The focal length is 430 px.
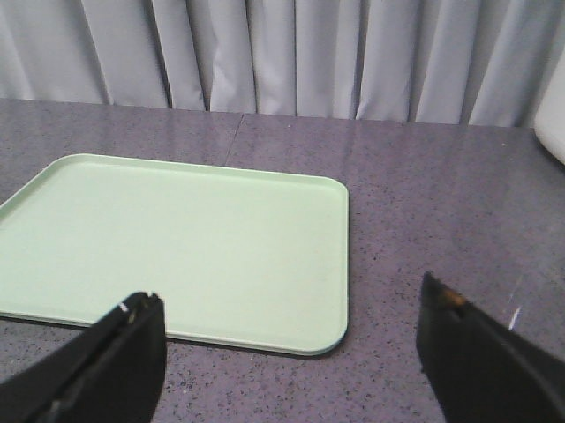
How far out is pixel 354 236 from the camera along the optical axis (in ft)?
1.551

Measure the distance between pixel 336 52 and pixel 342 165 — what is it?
214 millimetres

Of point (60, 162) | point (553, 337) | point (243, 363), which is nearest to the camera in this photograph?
point (243, 363)

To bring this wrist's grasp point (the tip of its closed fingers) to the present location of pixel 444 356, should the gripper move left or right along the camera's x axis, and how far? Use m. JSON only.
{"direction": "right", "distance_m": 0.034}

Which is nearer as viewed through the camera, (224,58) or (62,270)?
(62,270)

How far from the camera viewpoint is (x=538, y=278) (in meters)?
0.428

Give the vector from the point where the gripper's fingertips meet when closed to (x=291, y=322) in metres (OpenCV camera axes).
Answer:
(0.007, 0.072, 0.253)

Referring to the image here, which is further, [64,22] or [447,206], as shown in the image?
[64,22]

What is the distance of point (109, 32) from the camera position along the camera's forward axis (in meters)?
0.693

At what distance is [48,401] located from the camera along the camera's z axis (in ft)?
0.220

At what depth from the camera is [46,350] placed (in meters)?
0.345

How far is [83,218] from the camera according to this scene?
480mm

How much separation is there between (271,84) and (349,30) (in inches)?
5.92

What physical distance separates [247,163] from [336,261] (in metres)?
0.228

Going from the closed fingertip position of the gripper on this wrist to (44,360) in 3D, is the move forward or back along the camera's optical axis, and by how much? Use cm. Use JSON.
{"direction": "back", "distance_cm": 3.5}

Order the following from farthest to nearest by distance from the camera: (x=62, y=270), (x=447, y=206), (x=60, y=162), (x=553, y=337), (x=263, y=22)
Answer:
1. (x=263, y=22)
2. (x=60, y=162)
3. (x=447, y=206)
4. (x=62, y=270)
5. (x=553, y=337)

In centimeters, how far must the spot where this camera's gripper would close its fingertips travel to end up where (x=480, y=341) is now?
4.9

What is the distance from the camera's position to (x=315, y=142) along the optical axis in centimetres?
66.9

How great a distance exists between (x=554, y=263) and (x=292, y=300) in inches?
10.85

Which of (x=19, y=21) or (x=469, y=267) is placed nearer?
(x=469, y=267)

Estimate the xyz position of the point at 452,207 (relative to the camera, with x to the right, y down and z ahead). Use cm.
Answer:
(20.9, 0.7, 52.7)

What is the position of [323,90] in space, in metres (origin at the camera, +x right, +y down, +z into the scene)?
(0.074, -0.189, 0.739)

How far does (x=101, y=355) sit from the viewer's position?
3.26 inches

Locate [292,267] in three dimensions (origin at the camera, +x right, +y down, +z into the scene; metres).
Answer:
(0.013, 0.065, 0.424)

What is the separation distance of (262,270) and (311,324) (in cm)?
7.7

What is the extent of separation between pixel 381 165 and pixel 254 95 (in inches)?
10.64

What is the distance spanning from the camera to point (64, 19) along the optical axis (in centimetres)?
69.4
